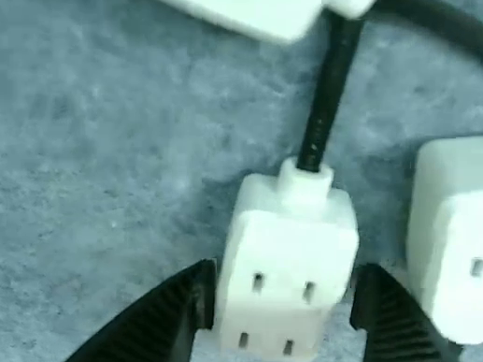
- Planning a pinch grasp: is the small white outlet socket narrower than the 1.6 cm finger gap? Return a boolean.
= False
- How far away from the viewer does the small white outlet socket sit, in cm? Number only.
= 10.8
